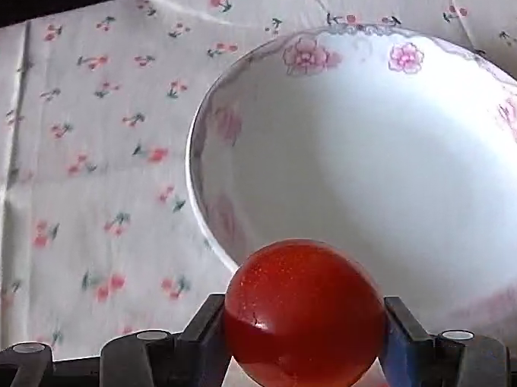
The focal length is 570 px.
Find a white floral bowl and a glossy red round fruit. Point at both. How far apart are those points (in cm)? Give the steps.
White floral bowl: at (384, 144), depth ≈ 29.1 cm
Glossy red round fruit: at (303, 312), depth ≈ 12.5 cm
Gap in the image plane ≈ 6.2 cm
Depth gap = 29.1 − 12.5 = 16.6 cm
Straight-line distance = √(gap in the image plane² + depth gap²) = √(6.2² + 16.6²) = 17.7 cm
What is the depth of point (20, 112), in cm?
29.1
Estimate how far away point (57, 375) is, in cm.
8.9
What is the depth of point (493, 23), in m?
0.365
